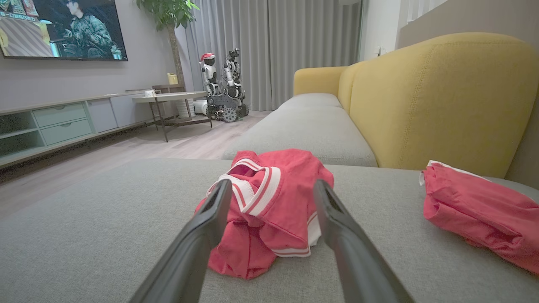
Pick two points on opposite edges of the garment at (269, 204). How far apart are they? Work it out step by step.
True size: about 15.5 cm
Opposite edges: (268, 152), (272, 262)
Size in the image = sqrt((272 - 268)^2 + (262 - 152)^2) = 110 px
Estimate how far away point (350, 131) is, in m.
0.893
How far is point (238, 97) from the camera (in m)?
3.114
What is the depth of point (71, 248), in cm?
29.1
